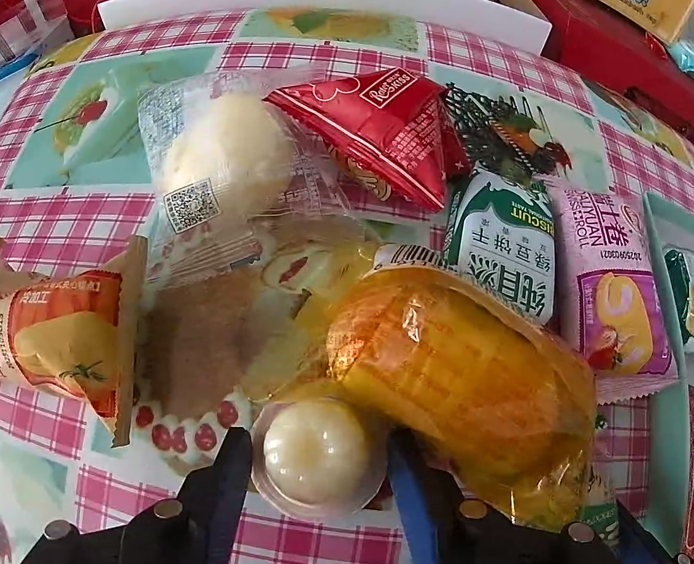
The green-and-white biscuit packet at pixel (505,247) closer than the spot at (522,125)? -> Yes.
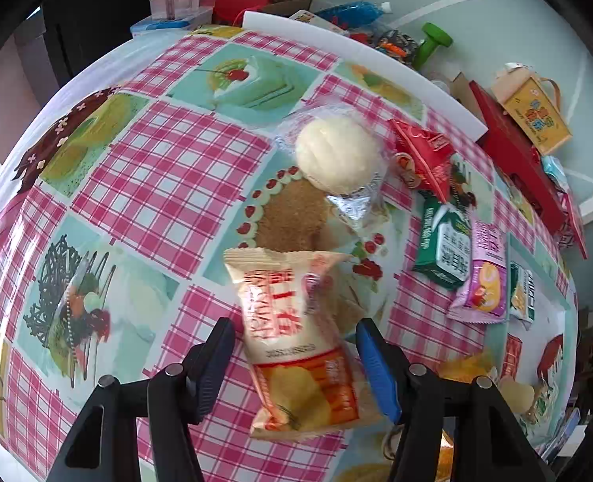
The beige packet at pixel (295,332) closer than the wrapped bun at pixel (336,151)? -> Yes.
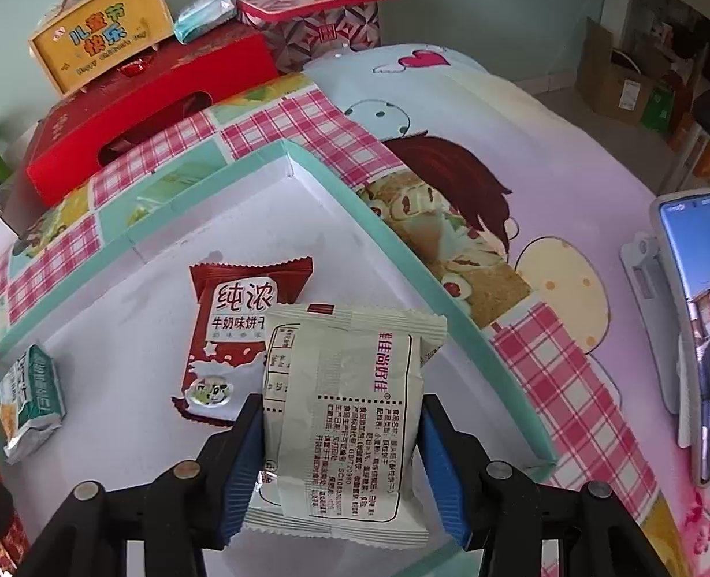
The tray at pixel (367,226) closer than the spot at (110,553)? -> No.
